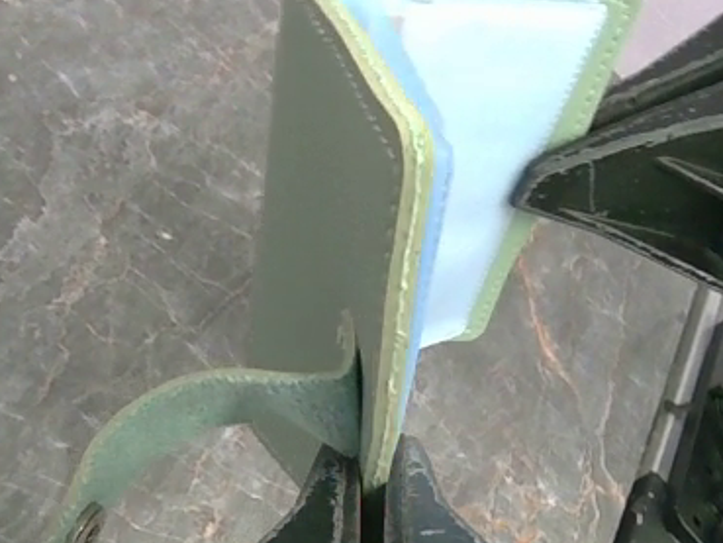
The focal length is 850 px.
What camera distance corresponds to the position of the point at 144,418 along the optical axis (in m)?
0.133

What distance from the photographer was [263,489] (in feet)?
0.901

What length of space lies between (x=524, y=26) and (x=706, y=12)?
0.556 metres

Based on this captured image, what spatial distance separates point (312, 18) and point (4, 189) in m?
0.189

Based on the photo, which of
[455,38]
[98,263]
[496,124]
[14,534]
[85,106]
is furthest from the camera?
[85,106]

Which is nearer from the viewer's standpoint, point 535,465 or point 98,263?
point 98,263

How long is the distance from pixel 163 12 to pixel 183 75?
1.31 inches

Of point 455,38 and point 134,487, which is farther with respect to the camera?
point 134,487

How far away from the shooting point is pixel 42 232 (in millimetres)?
278

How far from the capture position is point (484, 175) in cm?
19.8

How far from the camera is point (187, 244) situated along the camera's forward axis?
1.023 ft

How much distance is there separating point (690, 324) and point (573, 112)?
1.199 ft

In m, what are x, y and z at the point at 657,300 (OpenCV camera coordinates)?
(0.181, 0.018, 0.511)

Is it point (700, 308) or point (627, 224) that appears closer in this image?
point (627, 224)

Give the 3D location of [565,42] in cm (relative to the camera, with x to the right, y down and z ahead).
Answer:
(4.2, -4.7, 17.8)

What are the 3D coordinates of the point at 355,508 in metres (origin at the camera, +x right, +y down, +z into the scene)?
(-0.001, 0.031, 0.109)

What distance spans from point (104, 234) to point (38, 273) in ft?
0.100

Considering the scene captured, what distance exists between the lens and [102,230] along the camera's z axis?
29.2cm

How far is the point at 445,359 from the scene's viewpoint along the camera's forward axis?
36.3 centimetres

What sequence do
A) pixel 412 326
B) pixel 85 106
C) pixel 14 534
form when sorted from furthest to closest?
pixel 85 106, pixel 14 534, pixel 412 326

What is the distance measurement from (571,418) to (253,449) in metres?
0.179

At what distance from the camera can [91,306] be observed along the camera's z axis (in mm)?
274

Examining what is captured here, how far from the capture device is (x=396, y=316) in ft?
0.341
